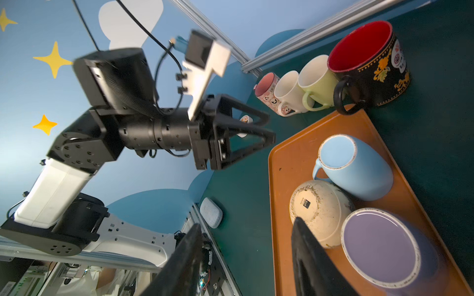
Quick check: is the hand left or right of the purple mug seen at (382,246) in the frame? left
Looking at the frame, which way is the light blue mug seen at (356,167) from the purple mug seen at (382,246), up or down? up
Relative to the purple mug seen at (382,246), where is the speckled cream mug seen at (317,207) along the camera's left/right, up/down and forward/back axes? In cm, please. left by 3.8 cm, up by 1.2 cm and forward by 7.0 cm
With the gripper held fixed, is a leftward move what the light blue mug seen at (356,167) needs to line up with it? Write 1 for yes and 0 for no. 1
